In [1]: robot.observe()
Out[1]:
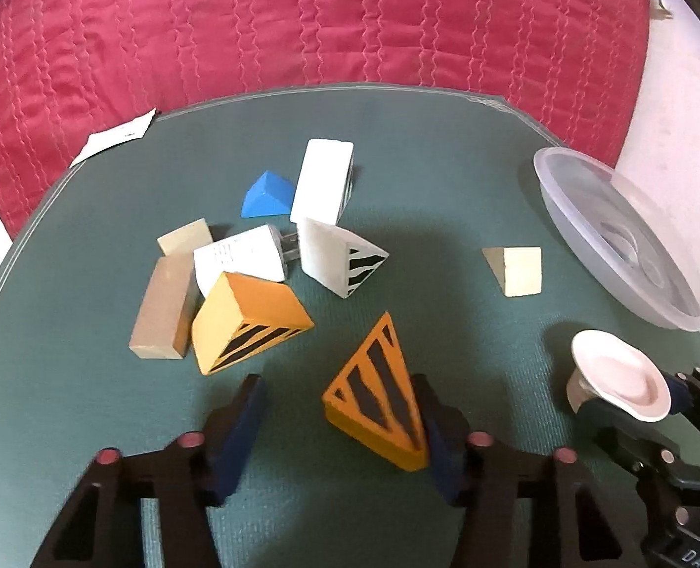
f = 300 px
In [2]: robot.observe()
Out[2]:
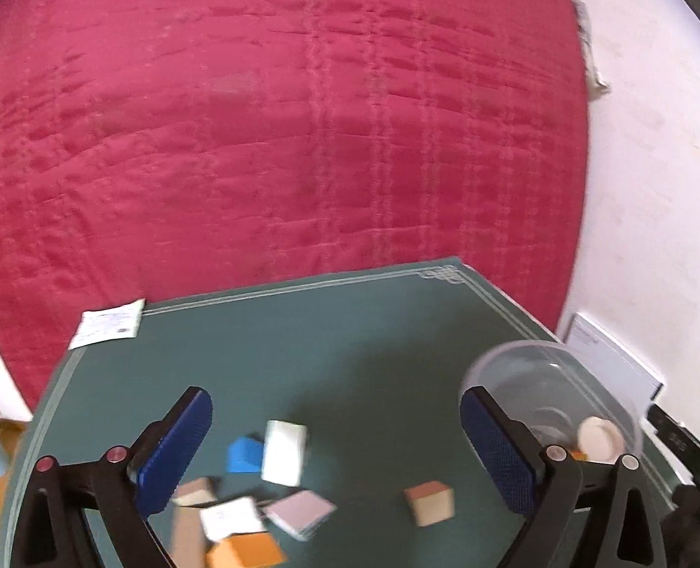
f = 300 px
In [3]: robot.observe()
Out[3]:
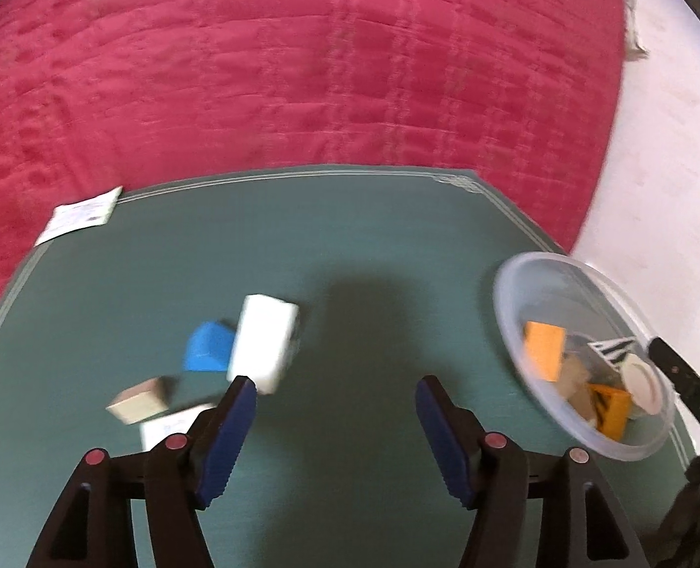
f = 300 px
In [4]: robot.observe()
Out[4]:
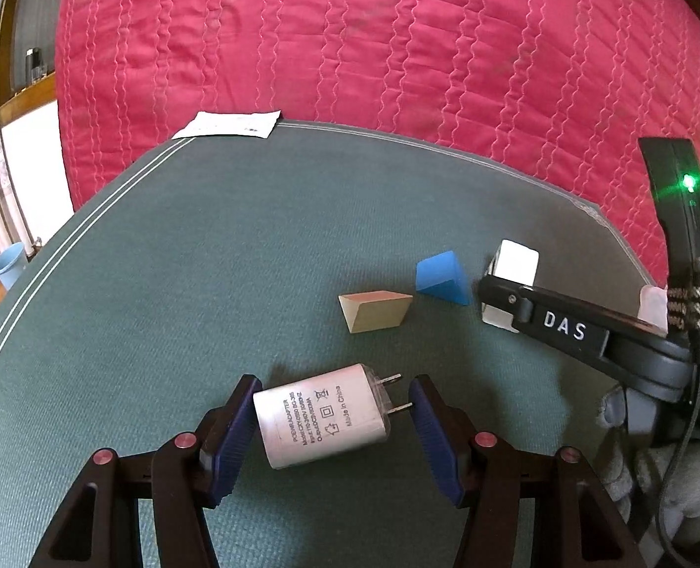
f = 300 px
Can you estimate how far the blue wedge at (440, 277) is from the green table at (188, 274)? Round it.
Just about 16cm.

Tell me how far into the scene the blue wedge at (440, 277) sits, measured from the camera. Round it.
Maybe 19cm.

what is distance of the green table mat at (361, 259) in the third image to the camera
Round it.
Maybe 29cm.

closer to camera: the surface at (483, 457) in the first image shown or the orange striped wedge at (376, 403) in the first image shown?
It's the surface at (483, 457) in the first image shown.

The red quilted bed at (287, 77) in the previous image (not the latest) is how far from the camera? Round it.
The camera is 37cm from the red quilted bed at (287, 77) in the previous image (not the latest).

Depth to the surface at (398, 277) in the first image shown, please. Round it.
It's roughly 16cm from the lens.

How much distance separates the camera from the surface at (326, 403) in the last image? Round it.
Its depth is about 10cm.

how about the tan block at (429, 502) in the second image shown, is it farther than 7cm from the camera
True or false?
true

